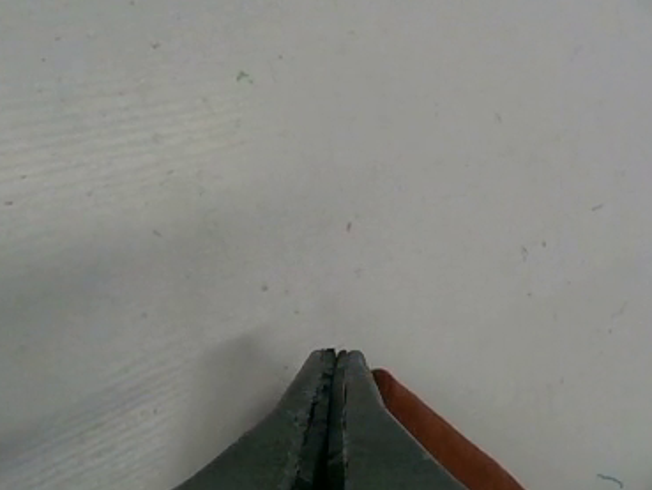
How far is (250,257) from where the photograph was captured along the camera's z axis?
0.252 meters

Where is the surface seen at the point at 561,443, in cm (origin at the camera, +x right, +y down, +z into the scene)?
(11.7, 9.8, 33.3)

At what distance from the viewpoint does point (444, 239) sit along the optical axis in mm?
300

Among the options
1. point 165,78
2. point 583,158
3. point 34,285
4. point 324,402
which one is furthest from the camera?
point 583,158

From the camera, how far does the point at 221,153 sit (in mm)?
248

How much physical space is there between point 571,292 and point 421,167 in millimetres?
112

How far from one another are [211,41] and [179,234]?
2.76 inches

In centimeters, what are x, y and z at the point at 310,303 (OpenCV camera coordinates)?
(-0.6, 2.2, 26.3)

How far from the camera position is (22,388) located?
0.211 meters

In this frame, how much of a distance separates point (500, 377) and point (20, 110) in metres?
0.224

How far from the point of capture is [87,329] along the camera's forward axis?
22.2 cm

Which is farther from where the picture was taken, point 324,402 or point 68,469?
point 68,469

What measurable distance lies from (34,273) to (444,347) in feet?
0.545

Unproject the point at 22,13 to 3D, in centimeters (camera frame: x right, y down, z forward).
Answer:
(-9.3, -7.1, 21.6)

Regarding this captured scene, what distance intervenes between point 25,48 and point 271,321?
0.120 meters

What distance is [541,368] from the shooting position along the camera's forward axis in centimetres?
32.8

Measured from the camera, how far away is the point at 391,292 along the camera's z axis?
11.16 inches

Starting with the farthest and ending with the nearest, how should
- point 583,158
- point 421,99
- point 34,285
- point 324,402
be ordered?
point 583,158, point 421,99, point 34,285, point 324,402

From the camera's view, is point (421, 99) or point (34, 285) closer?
point (34, 285)

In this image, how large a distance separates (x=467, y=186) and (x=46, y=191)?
17.6 cm

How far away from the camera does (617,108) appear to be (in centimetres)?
37.1

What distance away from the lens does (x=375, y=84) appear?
0.285m
